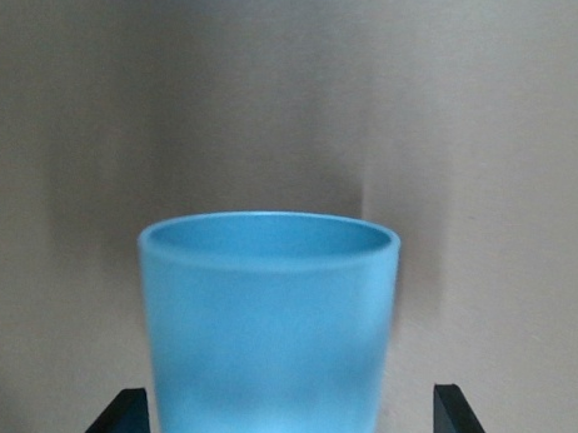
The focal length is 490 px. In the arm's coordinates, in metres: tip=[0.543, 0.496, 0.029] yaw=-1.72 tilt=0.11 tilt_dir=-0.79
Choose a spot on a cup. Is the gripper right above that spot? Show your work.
Cup: at (269, 332)
Spot straight below the gripper: (292, 397)
Gap right in the image ~ -0.005 m
Gap up in the image ~ 0.034 m
Image right, in the arm's axes = (cos(yaw), sin(yaw)) = (cos(-1.72), sin(-1.72)) = (-0.149, -0.989)
Image up, in the arm's axes = (-sin(yaw), cos(yaw)) = (0.989, -0.149)
Move = gap right * image right + gap up * image up = -0.005 * (-0.149, -0.989) + 0.034 * (0.989, -0.149) = (0.034, 0.000) m
Goal = tip + move = (0.543, 0.496) + (0.034, 0.000) = (0.577, 0.496) m
Distance to move = sqrt(0.034**2 + 0.000**2) = 0.034 m
Lined up (within 0.02 m)? 0.034 >= 0.02, so no
